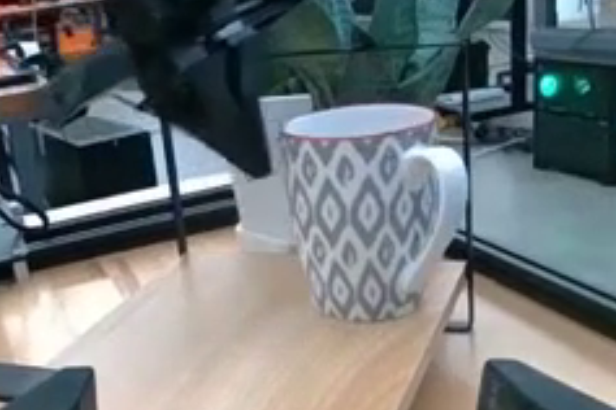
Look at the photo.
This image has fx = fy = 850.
Planning a pinch grasp: is the grey-patterned mug seen at (375, 182) narrower than the 4.9 cm finger gap? Return a boolean.
False
what is distance of the grey-patterned mug seen at (375, 182) to the camera
Answer in centimetres. Just the number.
42
